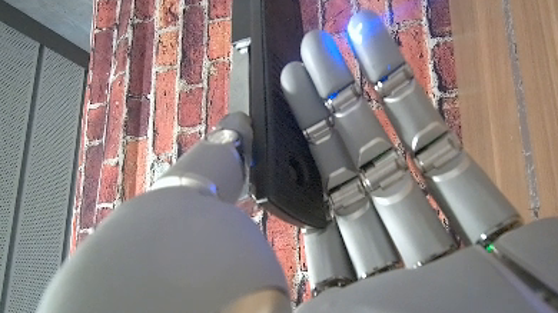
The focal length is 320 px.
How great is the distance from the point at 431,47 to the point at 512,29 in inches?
12.60

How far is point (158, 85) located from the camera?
2.667ft

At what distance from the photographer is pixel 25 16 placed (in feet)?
4.96

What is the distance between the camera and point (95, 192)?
0.80 meters

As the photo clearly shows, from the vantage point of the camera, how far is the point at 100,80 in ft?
2.92

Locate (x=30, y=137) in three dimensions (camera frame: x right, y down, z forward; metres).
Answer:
(-0.985, -0.058, 1.459)

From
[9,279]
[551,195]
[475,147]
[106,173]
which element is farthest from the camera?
[9,279]

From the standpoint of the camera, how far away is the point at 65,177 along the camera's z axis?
155.1 centimetres

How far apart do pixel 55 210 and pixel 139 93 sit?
0.96 meters

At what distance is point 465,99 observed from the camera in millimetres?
489

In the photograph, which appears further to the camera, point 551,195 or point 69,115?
point 69,115

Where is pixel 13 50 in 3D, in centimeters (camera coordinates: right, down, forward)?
(-102.4, -37.1, 145.9)

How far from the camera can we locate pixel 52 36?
1.60m

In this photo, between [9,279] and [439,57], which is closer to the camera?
[439,57]

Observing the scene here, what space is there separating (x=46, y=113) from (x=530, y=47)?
174.0cm

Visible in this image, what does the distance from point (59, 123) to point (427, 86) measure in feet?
5.19

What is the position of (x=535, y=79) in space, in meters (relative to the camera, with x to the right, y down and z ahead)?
(0.210, -0.058, 0.239)

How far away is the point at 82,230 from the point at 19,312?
0.82 m

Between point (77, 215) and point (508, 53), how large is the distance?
0.89 meters

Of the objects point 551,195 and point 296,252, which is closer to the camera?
point 551,195

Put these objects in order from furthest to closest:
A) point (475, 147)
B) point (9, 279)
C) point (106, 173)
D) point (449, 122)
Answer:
point (9, 279) > point (106, 173) > point (449, 122) > point (475, 147)

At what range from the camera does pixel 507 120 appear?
1.000 ft

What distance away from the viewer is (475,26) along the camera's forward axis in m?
0.41
